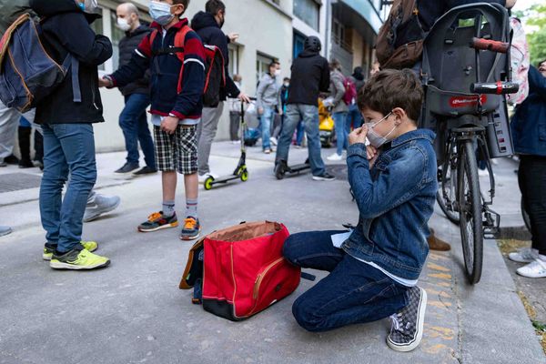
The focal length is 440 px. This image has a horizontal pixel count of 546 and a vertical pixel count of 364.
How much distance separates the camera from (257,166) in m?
7.36

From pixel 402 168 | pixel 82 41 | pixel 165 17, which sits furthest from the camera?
pixel 165 17

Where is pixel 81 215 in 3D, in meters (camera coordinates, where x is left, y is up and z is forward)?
(1.24, -0.22, 2.83)

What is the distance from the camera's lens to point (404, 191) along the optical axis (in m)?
1.87

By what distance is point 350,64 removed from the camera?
2834cm

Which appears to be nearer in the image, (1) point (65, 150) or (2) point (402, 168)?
(2) point (402, 168)

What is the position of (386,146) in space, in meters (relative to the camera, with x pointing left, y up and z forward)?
(-0.54, 0.17, 2.09)

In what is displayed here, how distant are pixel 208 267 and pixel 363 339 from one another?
81 cm

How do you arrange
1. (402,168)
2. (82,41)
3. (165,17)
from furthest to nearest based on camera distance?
(165,17), (82,41), (402,168)

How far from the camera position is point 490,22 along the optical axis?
261cm

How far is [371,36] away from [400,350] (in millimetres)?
31125

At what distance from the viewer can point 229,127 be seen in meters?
12.8

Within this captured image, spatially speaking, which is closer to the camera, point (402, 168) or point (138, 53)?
point (402, 168)

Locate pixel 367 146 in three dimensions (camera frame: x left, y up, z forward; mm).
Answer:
(-458, 170, 2123)

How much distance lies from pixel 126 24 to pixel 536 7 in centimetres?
3095

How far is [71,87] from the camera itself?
2.68 metres

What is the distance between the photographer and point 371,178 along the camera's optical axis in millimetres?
2025

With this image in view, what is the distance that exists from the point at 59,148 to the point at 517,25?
3.01 meters

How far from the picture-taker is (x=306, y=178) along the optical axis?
623cm

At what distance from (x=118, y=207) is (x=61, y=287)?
194cm

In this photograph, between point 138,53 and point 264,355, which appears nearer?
point 264,355

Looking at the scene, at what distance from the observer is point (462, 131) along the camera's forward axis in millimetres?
2723

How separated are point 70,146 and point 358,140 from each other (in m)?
1.81
